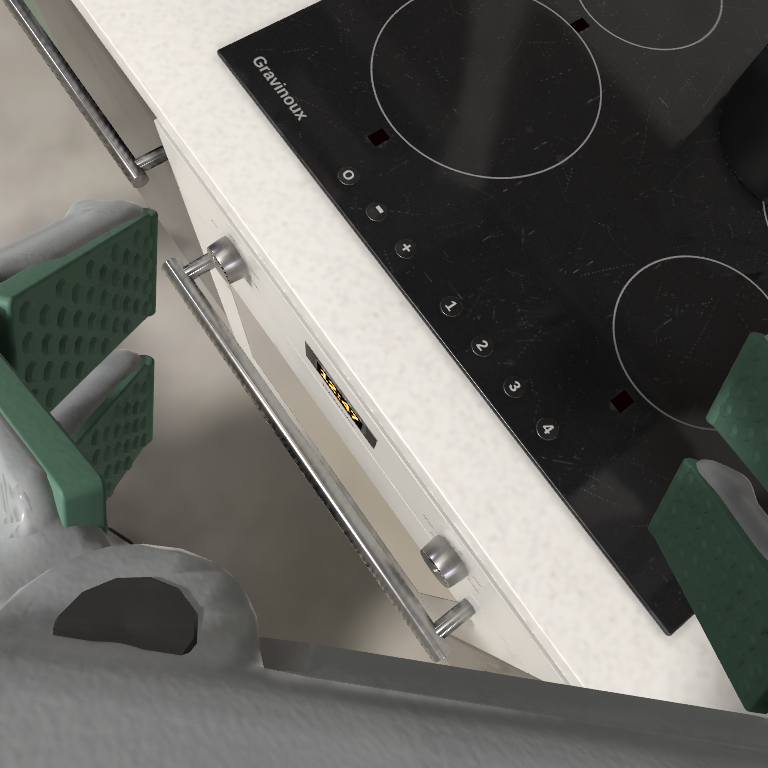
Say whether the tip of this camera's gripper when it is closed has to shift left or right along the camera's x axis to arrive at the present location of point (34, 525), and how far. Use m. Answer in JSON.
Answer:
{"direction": "left", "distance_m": 0.037}

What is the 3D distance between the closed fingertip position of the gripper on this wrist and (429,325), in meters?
0.37

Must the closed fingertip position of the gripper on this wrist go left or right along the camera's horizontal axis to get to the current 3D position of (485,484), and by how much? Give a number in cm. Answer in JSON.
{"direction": "right", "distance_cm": 6.5}

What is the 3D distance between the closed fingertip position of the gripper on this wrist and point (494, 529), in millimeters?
351

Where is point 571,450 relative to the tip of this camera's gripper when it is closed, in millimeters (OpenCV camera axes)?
(131, 49, 343)

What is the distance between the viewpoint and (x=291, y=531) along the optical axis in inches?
52.02

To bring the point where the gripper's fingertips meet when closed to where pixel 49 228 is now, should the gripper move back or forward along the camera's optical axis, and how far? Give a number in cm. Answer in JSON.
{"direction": "back", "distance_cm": 3.4}

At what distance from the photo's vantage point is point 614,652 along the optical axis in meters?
0.44

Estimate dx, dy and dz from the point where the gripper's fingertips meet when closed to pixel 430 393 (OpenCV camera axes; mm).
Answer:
(26, 7, 351)

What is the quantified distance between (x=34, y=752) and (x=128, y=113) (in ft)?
3.25

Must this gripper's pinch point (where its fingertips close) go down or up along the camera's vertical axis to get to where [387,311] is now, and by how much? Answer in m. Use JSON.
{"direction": "up", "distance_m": 0.058}

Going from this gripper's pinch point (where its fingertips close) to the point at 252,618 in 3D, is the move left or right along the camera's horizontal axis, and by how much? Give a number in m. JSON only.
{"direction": "left", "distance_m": 0.018}

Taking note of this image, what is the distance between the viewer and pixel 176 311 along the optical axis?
143.3 cm

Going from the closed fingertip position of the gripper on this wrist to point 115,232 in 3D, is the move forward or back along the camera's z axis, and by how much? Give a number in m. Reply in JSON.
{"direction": "back", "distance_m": 0.030}

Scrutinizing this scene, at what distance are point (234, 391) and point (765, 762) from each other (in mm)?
1402

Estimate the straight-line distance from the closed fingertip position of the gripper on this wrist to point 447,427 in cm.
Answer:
34.9

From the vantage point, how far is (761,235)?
543 mm

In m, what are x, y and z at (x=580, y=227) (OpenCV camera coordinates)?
(0.165, -0.131, 0.528)

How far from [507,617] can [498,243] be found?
0.30 meters

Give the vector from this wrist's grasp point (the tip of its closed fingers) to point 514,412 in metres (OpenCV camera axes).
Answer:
(0.089, 0.021, 0.347)
